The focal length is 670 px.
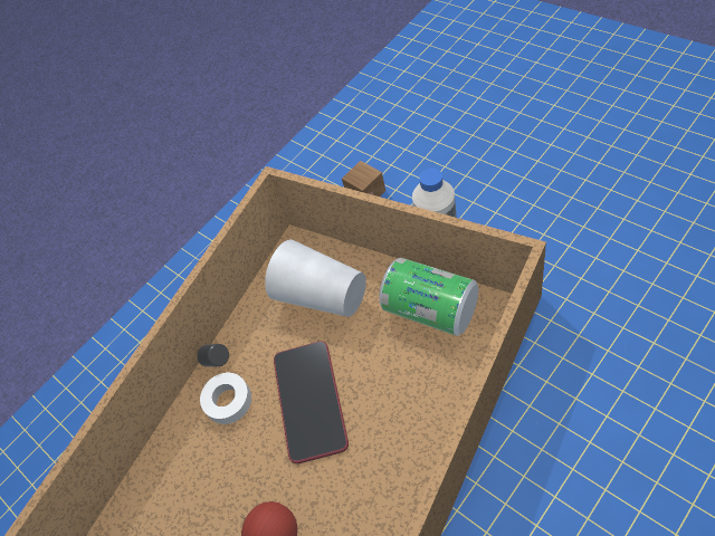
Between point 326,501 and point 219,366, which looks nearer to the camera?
point 326,501

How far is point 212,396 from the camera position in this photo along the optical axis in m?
0.872

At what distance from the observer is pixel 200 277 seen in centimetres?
86.8

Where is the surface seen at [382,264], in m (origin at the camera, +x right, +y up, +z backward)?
(0.036, 0.006, -0.963)

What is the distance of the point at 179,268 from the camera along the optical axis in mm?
1029

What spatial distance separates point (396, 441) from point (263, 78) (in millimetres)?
2208

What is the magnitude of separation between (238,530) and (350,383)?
223 mm

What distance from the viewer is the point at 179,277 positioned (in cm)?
101.9

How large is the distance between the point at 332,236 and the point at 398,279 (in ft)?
0.596

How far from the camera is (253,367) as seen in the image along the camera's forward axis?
90.4 cm

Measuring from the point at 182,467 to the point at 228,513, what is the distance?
0.293ft

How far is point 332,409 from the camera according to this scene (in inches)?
33.13

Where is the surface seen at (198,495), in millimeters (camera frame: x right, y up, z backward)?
(-195, -279, -816)

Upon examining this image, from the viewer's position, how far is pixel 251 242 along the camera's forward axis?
3.134ft

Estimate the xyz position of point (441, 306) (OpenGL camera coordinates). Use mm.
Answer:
(104, -47, -831)

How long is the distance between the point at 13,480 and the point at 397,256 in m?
0.602

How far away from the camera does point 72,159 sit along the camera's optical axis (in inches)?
105.27

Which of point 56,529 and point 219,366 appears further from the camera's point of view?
point 219,366

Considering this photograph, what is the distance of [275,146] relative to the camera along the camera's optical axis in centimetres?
250.0

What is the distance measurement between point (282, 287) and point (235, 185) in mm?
1603
